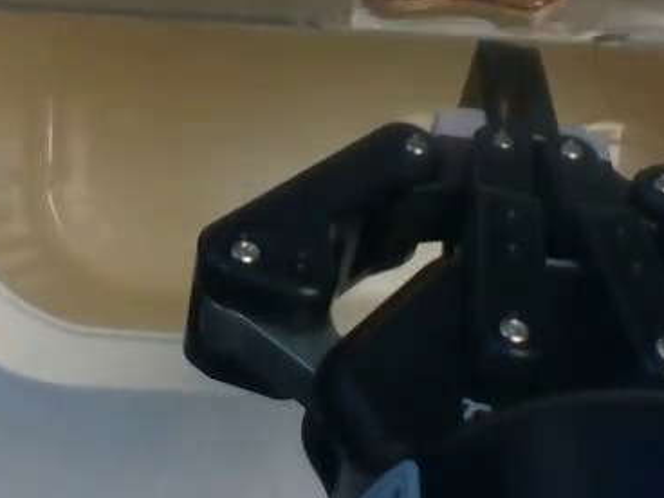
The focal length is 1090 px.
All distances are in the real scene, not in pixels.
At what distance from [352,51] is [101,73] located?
0.386ft

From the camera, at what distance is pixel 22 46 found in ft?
1.637

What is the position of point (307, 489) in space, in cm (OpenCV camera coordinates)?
(-1.1, 11.4, 51.9)

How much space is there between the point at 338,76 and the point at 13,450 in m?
0.232

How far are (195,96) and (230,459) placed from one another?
0.562ft

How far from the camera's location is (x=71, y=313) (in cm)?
40.6

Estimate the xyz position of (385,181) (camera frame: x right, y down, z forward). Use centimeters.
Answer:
(0.9, -1.1, 17.7)

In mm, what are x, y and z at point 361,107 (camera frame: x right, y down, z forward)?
(14, -66, 513)

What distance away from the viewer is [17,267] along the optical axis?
434mm

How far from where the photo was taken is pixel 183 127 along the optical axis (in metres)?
0.516

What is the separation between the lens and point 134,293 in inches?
20.21

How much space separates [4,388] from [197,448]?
0.308 ft

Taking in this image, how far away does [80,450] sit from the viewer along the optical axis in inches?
20.43

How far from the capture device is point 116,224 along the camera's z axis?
52.0 centimetres

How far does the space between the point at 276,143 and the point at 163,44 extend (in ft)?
0.229

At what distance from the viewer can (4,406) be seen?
51.9 centimetres

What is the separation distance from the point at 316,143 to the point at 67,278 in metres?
0.129

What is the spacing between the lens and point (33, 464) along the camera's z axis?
519 millimetres
